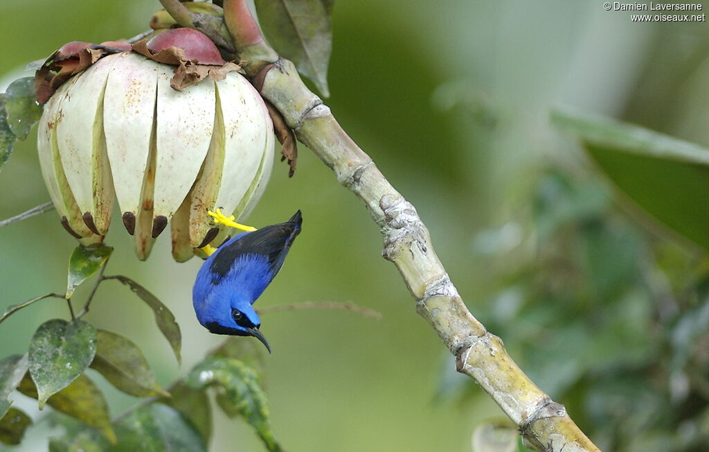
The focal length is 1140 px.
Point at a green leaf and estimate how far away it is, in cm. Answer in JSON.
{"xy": [78, 403], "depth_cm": 67.0}
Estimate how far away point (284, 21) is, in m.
0.66
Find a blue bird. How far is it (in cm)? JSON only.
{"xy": [240, 276], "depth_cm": 64.9}
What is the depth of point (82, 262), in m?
0.59
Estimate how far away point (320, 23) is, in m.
0.66
